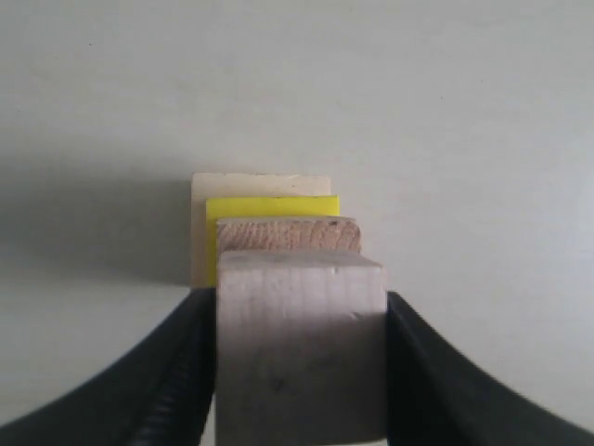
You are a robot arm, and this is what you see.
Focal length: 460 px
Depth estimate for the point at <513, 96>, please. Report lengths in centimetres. 36.8 cm
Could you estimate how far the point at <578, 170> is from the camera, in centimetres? 37.7 cm
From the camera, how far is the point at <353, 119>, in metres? 0.348 m
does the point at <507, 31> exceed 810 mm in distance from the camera nope
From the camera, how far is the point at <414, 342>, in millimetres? 89 mm
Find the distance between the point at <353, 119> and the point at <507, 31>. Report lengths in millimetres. 146 mm
